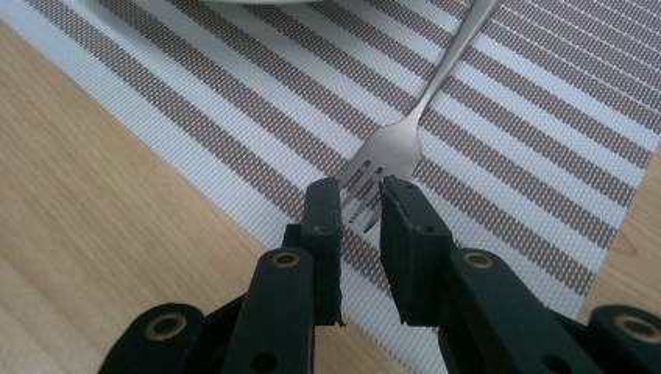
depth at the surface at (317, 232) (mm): 72
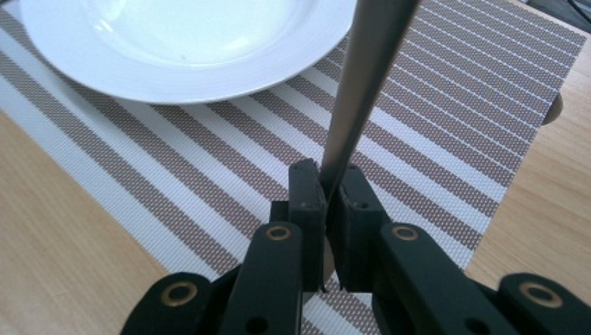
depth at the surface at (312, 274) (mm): 77
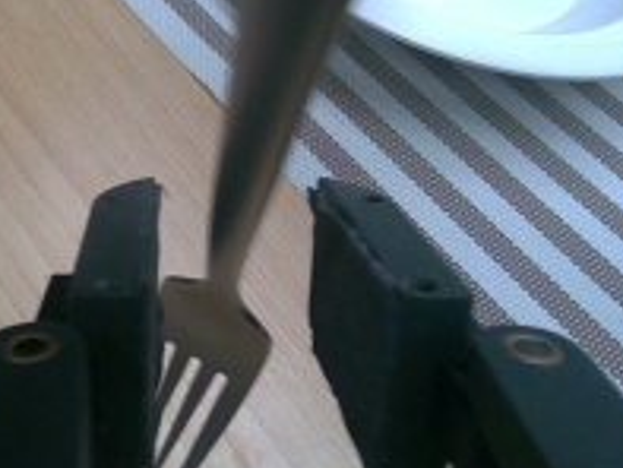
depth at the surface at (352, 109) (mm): 266
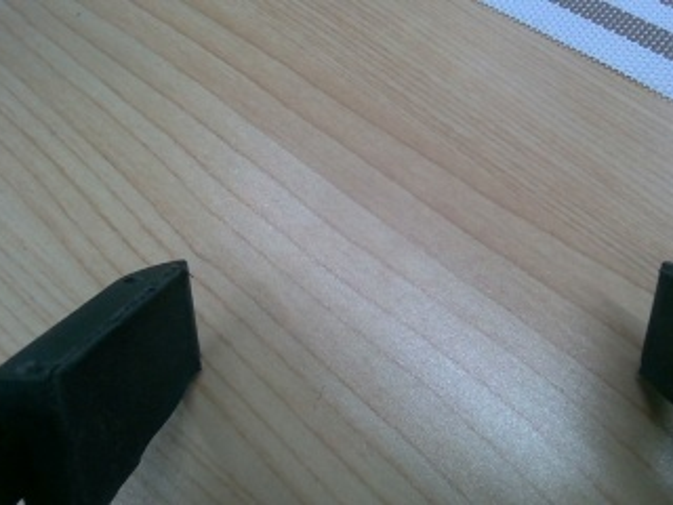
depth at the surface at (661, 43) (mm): 129
